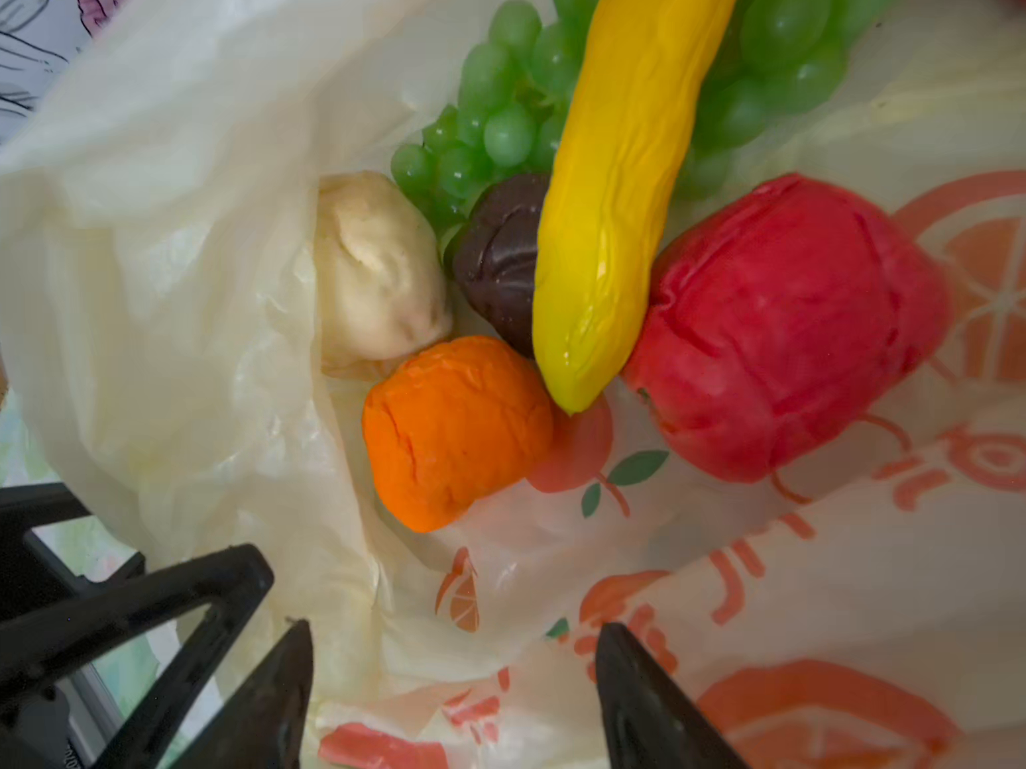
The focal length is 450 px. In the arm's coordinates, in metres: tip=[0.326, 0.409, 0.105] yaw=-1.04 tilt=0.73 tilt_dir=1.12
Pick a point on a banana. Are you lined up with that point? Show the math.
Banana: at (623, 201)
Spot straight below the gripper: (544, 566)
Gap right in the image ≈ 0.038 m
Gap up in the image ≈ 0.092 m
Image right, in the arm's axes = (cos(yaw), sin(yaw)) = (cos(-1.04), sin(-1.04)) = (0.506, -0.862)
Image up, in the arm's axes = (-sin(yaw), cos(yaw)) = (0.862, 0.506)
Move = gap right × image right + gap up × image up = 0.038 × (0.506, -0.862) + 0.092 × (0.862, 0.506) = (0.099, 0.014) m
Goal = tip + move = (0.326, 0.409) + (0.099, 0.014) = (0.425, 0.423) m
Distance to move = √(0.099² + 0.014²) = 0.100 m
Lined up (within 0.02 m)? 0.100 ≥ 0.02, so no
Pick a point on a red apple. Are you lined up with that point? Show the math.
Red apple: at (789, 324)
Spot straight below the gripper: (544, 566)
Gap right in the image ≈ 0.070 m
Gap up in the image ≈ 0.063 m
Image right, in the arm's axes = (cos(yaw), sin(yaw)) = (cos(-1.04), sin(-1.04)) = (0.506, -0.862)
Image up, in the arm's axes = (-sin(yaw), cos(yaw)) = (0.862, 0.506)
Move = gap right × image right + gap up × image up = 0.070 × (0.506, -0.862) + 0.063 × (0.862, 0.506) = (0.090, -0.028) m
Goal = tip + move = (0.326, 0.409) + (0.090, -0.028) = (0.416, 0.381) m
Distance to move = √(0.090² + (-0.028)²) = 0.094 m
Lined up (within 0.02 m)? 0.094 ≥ 0.02, so no
